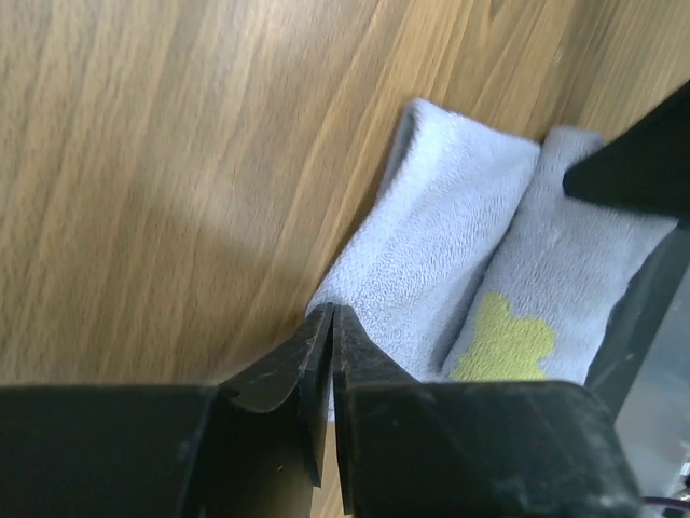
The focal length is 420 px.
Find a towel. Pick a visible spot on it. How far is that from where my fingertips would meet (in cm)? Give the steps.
Where the fingertips would meet: at (331, 311), depth ≈ 14.9 cm
Towel: at (568, 256), depth ≈ 17.0 cm
Ahead = object depth - fingertip depth = 17.0 - 14.9 = 2.1 cm
Right of the fingertips ≈ 9.5 cm
Down from the fingertips ≈ -2.0 cm
Straight-line distance = sqrt(ahead^2 + right^2 + down^2) = sqrt(2.1^2 + 9.5^2 + (-2.0)^2) = 9.9 cm
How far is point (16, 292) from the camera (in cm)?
9.9
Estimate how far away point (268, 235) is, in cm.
13.2
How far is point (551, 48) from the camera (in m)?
0.181
